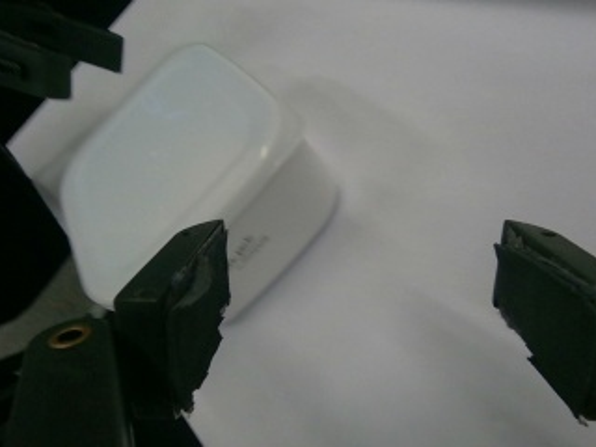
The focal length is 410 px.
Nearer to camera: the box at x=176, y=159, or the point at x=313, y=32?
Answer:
the box at x=176, y=159
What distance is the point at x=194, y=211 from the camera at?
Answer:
6.3 inches
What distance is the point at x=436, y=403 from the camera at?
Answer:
5.7 inches
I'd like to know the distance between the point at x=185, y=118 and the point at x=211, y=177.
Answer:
1.7 inches
